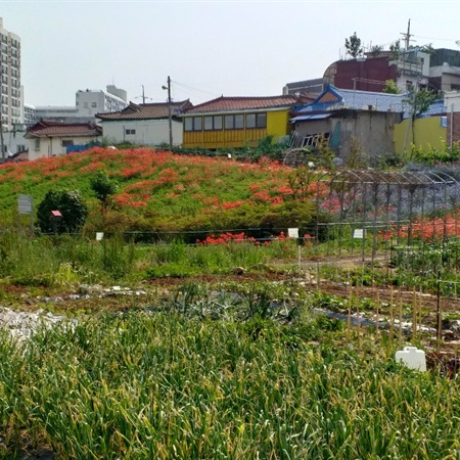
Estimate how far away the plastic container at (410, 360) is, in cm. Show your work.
Endpoints: (394, 358), (426, 358)
Real size ≈ 25.9 cm
Size in pixels = 426 − 394 = 32 px
Focal length ≈ 850 px
Depth = focal length × real size ÷ size in pixels = 850 × 25.9 ÷ 32 = 688.0 cm
